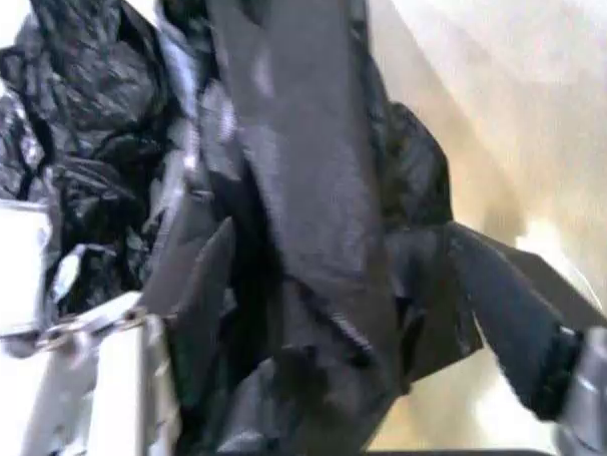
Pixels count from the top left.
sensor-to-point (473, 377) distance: 0.326 m
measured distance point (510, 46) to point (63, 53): 0.779 m
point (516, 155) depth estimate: 0.345 m
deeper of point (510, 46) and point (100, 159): point (100, 159)
